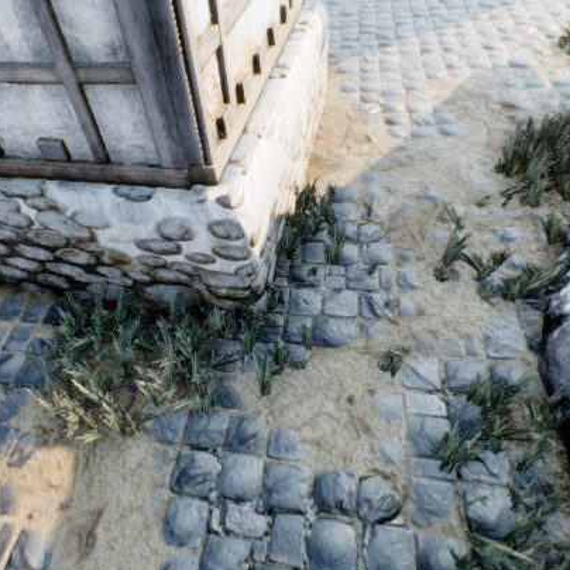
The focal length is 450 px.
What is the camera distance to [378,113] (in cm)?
491

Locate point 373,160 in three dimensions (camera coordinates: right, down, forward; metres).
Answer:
(0.81, -1.20, 4.35)

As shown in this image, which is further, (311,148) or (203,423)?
(311,148)

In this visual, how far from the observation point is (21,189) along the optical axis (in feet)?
8.76

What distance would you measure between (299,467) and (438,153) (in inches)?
126

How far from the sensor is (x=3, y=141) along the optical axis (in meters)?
2.59

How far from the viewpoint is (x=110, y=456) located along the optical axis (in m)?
2.56

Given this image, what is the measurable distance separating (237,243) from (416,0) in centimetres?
655

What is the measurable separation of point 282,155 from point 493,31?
4698mm

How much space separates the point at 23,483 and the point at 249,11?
126 inches

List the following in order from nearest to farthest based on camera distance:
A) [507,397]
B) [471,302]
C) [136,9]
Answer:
[136,9], [507,397], [471,302]

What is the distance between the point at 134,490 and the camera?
2.44 m

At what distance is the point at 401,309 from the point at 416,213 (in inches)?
40.6

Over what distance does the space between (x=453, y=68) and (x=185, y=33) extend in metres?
4.53

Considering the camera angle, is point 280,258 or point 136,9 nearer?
point 136,9

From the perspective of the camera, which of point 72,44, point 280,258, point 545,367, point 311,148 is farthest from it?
point 311,148

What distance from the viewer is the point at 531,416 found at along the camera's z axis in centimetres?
262

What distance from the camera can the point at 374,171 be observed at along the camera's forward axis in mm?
4231

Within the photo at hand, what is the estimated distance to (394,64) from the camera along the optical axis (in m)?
5.67

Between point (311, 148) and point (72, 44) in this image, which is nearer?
point (72, 44)

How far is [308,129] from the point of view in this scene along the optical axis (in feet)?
13.6

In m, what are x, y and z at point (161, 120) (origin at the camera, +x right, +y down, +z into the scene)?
(-0.64, -0.85, 2.24)

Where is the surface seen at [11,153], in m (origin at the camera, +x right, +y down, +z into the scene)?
(-1.71, -0.83, 2.64)
